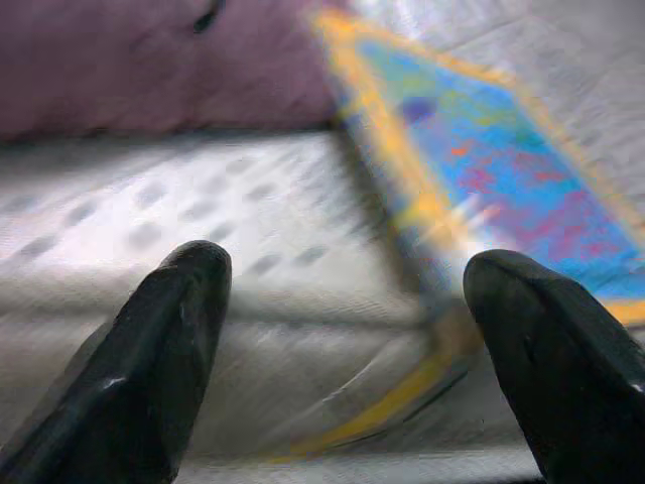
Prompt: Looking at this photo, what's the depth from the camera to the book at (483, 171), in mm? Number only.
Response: 174

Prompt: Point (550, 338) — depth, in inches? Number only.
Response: 2.6

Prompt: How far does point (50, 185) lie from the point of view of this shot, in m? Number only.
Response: 0.116

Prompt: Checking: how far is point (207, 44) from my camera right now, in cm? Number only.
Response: 12.3

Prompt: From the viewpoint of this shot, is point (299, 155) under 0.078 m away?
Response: no

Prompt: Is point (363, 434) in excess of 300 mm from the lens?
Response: no

